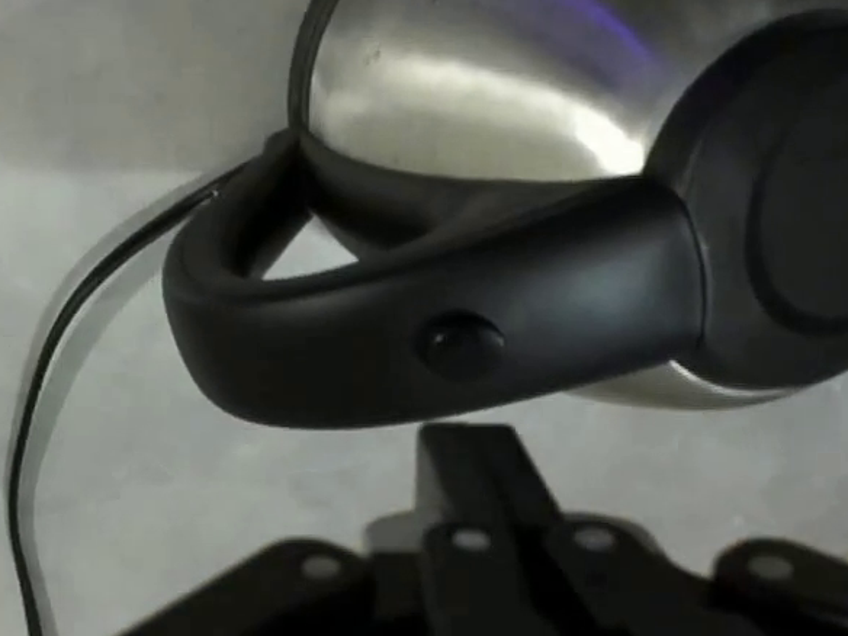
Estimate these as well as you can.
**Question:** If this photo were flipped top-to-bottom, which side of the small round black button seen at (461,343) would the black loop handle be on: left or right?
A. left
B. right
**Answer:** A.

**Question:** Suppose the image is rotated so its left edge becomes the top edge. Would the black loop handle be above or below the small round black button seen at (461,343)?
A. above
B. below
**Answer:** A.

